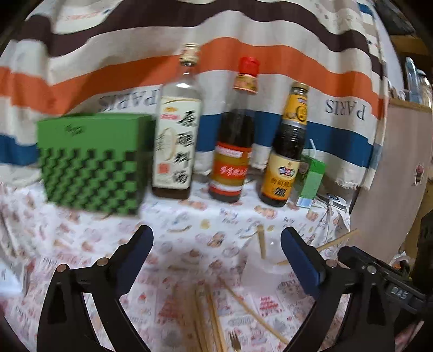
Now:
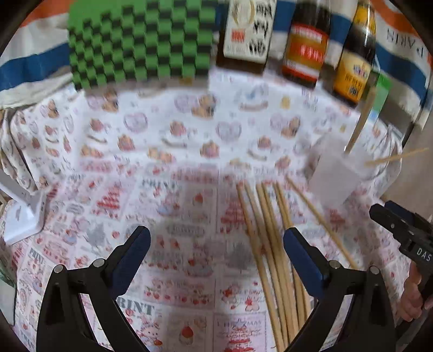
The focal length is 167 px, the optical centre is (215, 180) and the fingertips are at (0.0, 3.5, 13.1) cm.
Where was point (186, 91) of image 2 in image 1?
[125, 220]
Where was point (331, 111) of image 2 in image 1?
[253, 220]
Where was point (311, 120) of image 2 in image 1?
[234, 231]
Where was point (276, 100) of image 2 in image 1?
[197, 223]
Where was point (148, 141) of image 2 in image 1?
[104, 248]
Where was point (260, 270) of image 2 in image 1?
[188, 349]
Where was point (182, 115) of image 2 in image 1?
[125, 235]
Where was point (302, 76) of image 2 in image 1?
[225, 193]
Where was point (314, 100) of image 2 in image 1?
[234, 216]
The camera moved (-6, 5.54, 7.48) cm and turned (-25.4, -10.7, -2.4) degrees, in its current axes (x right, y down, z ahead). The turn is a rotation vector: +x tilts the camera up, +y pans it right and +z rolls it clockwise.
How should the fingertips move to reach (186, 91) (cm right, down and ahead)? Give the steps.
In image 1: (125, 220)
Lens distortion: too large to triangulate
Estimated depth ≈ 17.9 cm
Right of the camera ≈ -3.6 cm
Down from the camera ≈ -10.8 cm
Offset = (right, down, depth) - fingertips = (-3.6, -10.8, 17.9) - (0.0, 3.5, 13.1) = (-3.6, -14.3, 4.8) cm
Would closing now pinch that exact spot? no
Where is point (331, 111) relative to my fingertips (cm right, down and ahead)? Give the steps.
In image 1: (253, 220)
Lens distortion: too large to triangulate
Estimated depth ≈ 19.6 cm
Right of the camera ≈ 17.9 cm
Down from the camera ≈ -10.7 cm
Offset = (right, down, depth) - fingertips = (17.9, -10.7, 19.6) - (0.0, 3.5, 13.1) = (17.9, -14.2, 6.5) cm
Would closing now pinch that exact spot? no
